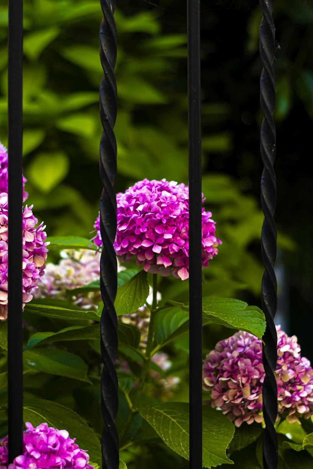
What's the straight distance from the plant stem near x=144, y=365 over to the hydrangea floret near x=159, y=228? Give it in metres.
0.20 metres
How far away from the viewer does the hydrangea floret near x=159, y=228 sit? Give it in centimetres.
94 centimetres
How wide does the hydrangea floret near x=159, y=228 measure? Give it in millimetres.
144 millimetres
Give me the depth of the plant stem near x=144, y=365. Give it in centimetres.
100 centimetres
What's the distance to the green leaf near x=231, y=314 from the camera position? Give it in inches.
35 inches
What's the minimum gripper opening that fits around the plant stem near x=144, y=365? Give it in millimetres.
8 millimetres
